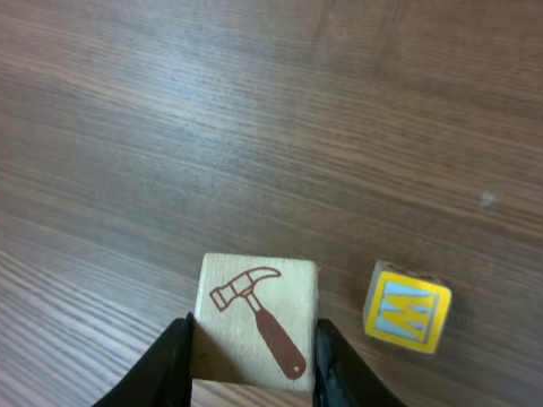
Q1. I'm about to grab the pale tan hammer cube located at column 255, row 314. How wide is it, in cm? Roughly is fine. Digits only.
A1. 3

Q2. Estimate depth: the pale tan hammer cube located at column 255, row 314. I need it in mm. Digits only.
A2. 89

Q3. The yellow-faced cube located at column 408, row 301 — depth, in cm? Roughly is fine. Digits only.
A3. 16

